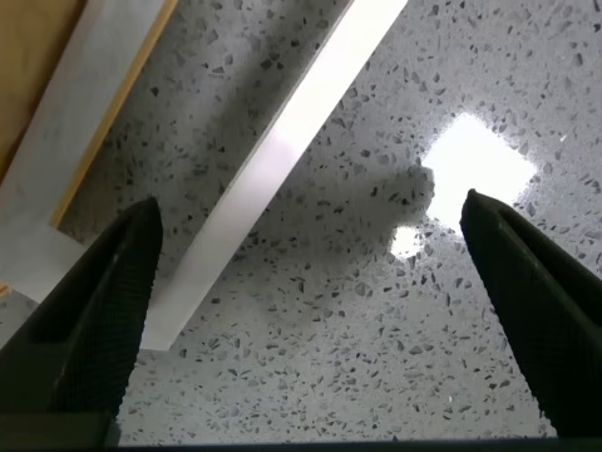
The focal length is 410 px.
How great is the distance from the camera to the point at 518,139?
0.476 feet

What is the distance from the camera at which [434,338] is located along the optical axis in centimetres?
16.7

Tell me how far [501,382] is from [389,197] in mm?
95

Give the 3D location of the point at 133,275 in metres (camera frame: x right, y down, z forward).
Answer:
(-0.041, 0.012, 0.097)

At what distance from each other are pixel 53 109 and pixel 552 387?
12.2 centimetres

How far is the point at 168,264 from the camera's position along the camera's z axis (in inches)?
6.09

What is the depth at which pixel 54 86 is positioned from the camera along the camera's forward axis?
0.274 feet

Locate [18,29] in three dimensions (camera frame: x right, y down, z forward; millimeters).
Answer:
(-49, -34, 67)

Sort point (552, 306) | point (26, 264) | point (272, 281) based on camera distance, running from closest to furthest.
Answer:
1. point (552, 306)
2. point (26, 264)
3. point (272, 281)

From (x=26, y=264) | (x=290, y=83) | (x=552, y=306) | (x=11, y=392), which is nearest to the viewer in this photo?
(x=11, y=392)

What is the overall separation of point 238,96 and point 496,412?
168 millimetres

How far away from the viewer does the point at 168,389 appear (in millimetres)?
171

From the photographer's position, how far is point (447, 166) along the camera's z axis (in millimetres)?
147

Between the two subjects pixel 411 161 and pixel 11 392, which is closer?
pixel 11 392

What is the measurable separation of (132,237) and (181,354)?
3.41 inches

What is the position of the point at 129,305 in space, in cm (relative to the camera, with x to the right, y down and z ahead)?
(-4.0, 1.9, 9.3)

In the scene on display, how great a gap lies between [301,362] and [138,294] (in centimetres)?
9.0

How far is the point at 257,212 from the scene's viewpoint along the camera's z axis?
10.8cm

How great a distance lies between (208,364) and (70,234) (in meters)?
0.076

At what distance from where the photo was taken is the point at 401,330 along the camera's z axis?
0.165 m

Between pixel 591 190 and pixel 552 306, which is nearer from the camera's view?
pixel 552 306

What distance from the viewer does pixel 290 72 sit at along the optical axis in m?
0.136

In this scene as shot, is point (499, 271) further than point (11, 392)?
Yes
